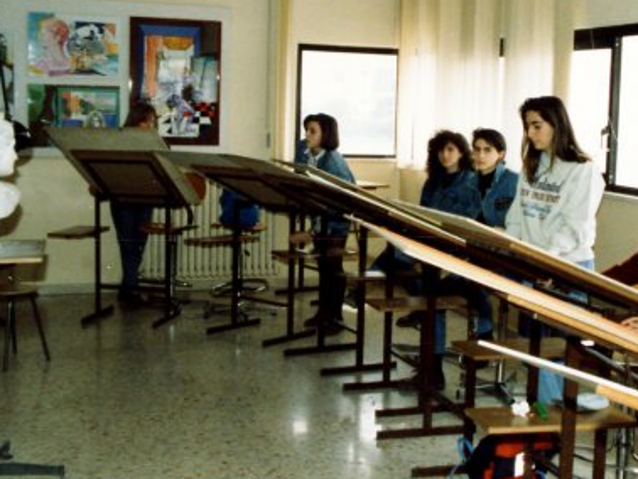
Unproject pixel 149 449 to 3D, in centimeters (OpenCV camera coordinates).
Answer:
(-74, 92, 408)

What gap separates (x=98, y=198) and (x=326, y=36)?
2.67m

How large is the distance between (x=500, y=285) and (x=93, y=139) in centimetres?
459

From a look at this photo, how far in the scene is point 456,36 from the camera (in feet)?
22.7

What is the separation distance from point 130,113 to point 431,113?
7.81 feet

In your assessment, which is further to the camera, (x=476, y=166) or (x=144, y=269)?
(x=144, y=269)

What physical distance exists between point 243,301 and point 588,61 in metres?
3.24

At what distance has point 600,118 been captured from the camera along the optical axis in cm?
548

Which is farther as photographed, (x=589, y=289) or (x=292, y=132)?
(x=292, y=132)

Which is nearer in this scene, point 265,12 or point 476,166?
point 476,166

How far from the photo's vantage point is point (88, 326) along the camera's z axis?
21.0ft

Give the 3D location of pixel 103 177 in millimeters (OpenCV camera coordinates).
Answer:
(-1311, -379, 5695)

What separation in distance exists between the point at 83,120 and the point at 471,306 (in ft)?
13.1

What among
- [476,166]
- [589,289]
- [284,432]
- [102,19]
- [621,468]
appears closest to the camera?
[589,289]

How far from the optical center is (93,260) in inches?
303

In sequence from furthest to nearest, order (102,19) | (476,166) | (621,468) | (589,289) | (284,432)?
1. (102,19)
2. (476,166)
3. (284,432)
4. (621,468)
5. (589,289)

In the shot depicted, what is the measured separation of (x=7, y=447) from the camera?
396cm

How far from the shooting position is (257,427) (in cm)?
438

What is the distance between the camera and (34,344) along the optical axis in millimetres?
5893

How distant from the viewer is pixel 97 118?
24.7 ft

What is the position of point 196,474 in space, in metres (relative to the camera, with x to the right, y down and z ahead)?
(-0.50, 0.96, 3.79)

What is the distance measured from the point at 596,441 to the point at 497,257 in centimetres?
101

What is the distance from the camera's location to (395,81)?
8.15m
